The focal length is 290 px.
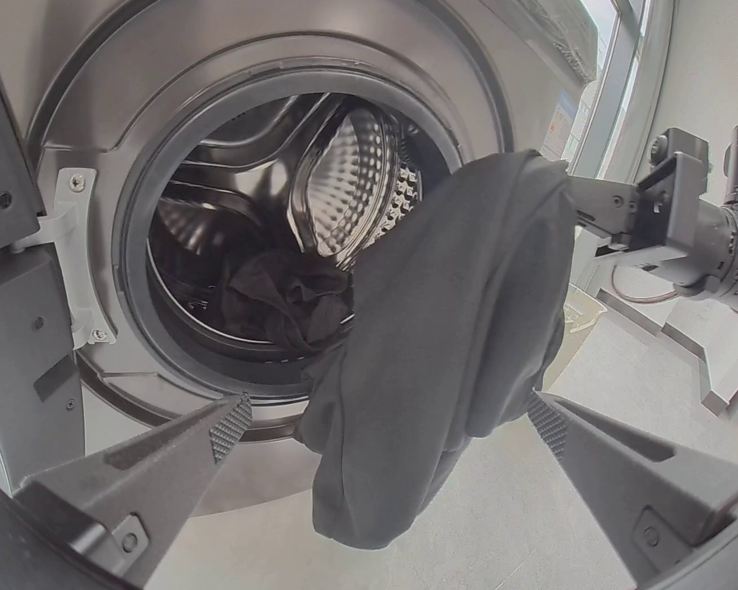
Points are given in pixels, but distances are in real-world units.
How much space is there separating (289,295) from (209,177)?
218 mm

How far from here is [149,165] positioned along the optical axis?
136mm

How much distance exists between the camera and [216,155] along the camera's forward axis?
14.78 inches

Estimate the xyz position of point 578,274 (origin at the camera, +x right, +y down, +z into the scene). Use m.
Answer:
(1.525, -0.110, 1.851)

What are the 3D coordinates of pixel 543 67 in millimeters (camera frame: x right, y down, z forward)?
(178, -227, 213)

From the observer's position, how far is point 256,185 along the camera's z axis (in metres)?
0.427

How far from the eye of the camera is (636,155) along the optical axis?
1.387 m

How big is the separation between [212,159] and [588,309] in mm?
1027

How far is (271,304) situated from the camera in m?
0.344

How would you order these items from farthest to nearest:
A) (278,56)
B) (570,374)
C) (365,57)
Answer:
(570,374)
(365,57)
(278,56)

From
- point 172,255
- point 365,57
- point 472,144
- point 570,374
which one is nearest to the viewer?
point 365,57

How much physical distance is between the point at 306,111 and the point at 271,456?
0.503 metres

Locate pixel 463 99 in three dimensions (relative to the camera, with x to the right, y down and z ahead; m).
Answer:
(0.082, -0.168, 0.211)

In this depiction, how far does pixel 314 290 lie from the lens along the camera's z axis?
40.3 cm

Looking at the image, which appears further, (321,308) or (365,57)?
(321,308)

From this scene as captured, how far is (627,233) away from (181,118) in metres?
0.268

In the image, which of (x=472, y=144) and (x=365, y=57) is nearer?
(x=365, y=57)

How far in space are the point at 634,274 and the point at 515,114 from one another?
7.659 ft

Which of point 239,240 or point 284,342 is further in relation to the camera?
point 239,240

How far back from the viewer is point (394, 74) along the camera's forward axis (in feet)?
0.573

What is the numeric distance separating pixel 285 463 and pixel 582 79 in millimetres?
642

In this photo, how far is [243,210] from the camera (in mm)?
443

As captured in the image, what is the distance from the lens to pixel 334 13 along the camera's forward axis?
0.132 metres
